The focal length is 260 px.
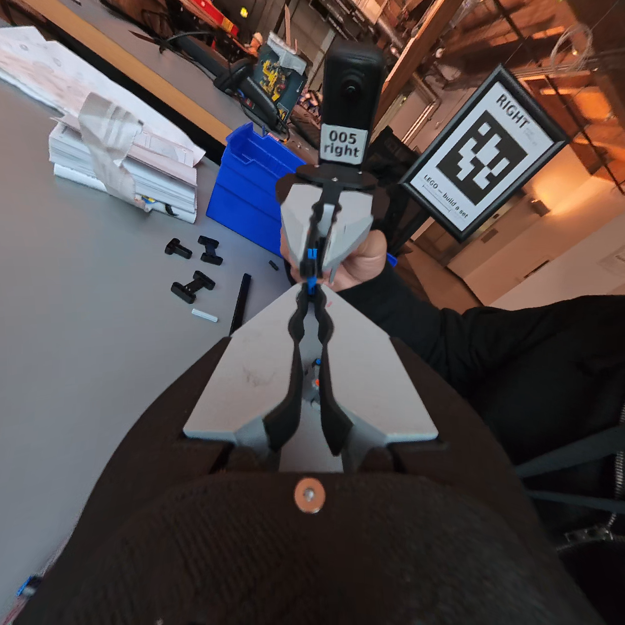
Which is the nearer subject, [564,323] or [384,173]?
[564,323]

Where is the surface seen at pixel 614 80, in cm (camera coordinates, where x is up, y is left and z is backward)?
(255.1, -331.9, -287.9)

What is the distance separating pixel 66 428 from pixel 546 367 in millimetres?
440

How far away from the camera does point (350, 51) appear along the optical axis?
181 millimetres

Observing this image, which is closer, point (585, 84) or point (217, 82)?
point (217, 82)

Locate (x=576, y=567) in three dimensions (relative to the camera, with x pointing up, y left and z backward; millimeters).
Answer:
(-213, -221, -219)

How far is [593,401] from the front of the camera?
0.262m

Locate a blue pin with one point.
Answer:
(311, 285)

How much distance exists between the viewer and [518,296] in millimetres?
2659

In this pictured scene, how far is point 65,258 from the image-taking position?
0.201 meters

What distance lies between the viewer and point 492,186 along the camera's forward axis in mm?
671

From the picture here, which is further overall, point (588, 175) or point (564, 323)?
point (588, 175)

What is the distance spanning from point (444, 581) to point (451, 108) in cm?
676.3

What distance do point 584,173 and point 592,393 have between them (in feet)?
21.587

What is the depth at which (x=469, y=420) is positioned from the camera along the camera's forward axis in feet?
0.222

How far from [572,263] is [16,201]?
3.367 m

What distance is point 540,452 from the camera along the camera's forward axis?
0.873ft

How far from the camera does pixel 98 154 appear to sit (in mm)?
182
